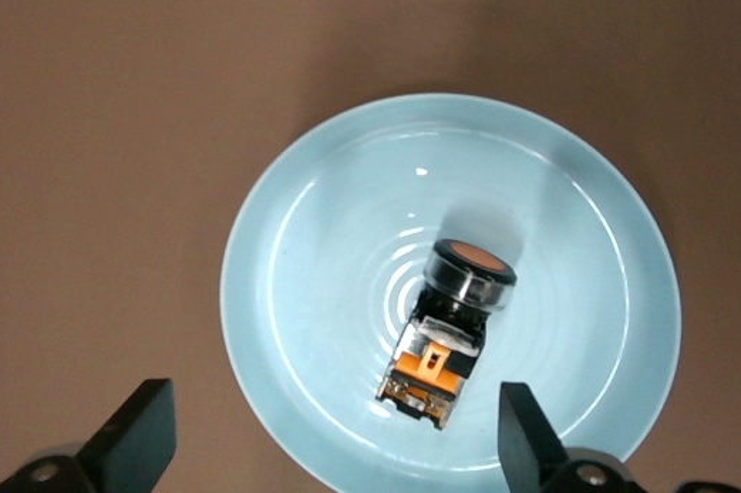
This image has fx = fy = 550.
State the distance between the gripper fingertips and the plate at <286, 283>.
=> approx. 9.2cm
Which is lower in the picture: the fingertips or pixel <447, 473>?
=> pixel <447, 473>
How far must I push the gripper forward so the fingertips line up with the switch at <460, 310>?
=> approx. 4.5cm
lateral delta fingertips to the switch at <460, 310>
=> right 4.4cm
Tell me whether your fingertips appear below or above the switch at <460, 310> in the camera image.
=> below
